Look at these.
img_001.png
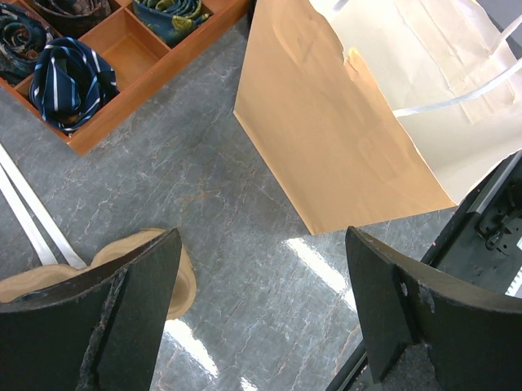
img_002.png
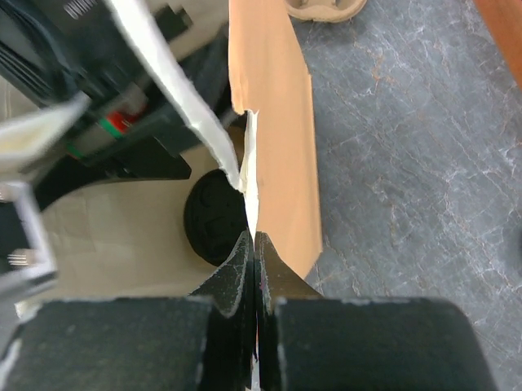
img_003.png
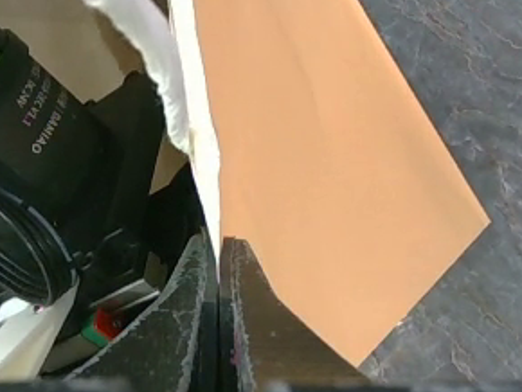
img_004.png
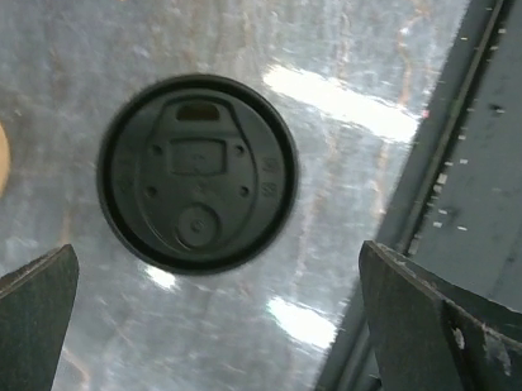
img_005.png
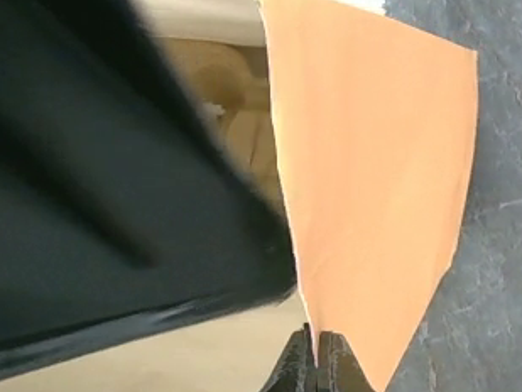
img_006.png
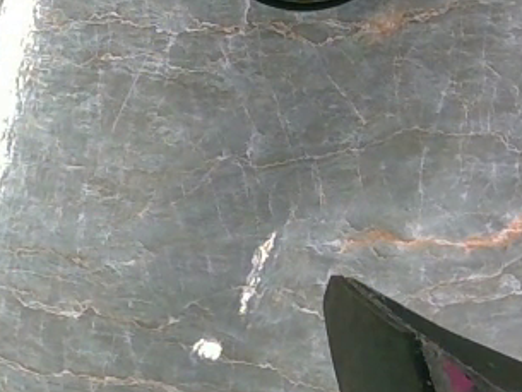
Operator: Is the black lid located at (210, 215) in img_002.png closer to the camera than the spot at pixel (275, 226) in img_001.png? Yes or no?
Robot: yes
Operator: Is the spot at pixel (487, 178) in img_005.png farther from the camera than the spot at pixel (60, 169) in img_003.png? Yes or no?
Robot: yes
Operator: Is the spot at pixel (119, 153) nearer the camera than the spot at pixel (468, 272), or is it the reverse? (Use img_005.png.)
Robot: spot at pixel (119, 153)
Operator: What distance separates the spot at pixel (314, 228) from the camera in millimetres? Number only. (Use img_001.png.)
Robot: 430
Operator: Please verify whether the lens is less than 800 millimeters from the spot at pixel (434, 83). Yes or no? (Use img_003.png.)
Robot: yes
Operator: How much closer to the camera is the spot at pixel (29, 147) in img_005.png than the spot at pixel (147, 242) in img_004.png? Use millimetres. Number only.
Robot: 104
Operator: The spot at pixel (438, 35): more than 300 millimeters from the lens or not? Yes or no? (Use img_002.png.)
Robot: yes
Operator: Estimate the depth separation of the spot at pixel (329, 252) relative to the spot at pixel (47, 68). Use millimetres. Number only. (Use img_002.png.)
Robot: 277
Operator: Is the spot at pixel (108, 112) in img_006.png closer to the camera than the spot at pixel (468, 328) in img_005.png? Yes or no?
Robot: yes
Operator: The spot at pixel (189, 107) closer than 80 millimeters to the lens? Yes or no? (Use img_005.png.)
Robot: no
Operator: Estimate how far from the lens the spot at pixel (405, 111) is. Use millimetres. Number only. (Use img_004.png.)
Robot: 320
